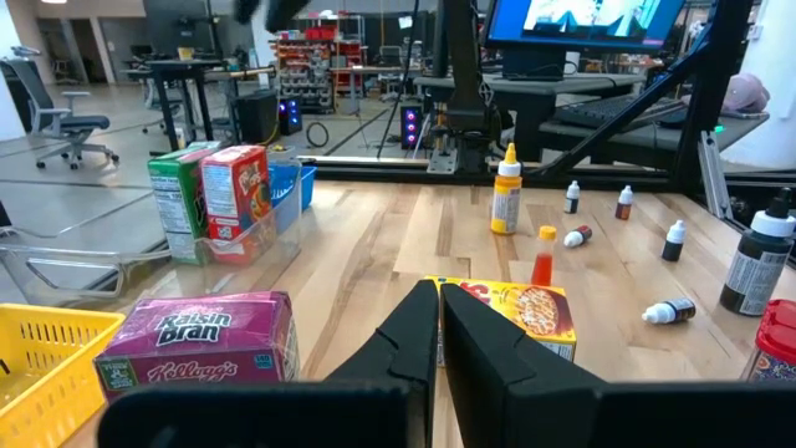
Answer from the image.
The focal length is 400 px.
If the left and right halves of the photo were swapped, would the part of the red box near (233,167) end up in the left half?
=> No.
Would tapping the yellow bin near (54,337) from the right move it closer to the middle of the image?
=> No.
